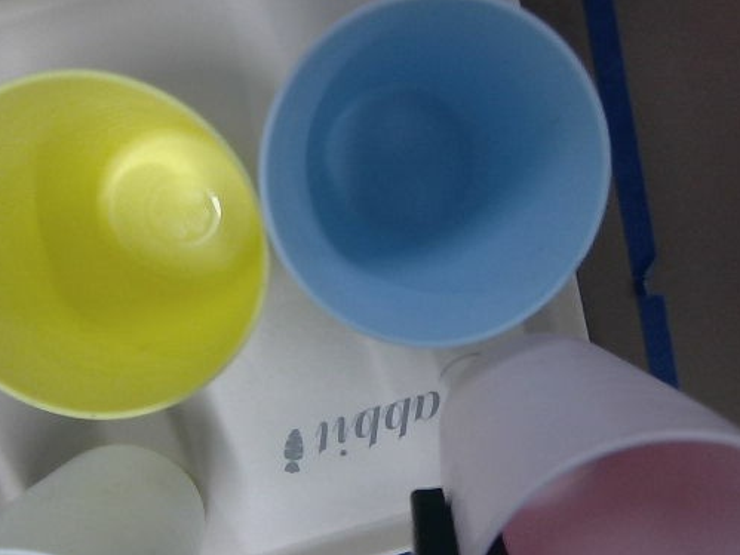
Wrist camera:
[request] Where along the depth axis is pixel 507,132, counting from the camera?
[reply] approximately 19.6 cm
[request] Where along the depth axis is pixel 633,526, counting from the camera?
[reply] approximately 16.7 cm
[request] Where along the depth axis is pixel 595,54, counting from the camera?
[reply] approximately 22.7 cm
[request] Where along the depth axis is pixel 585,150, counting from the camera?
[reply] approximately 15.5 cm
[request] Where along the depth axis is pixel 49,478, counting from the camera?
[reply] approximately 22.0 cm
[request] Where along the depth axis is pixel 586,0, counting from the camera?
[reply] approximately 22.3 cm
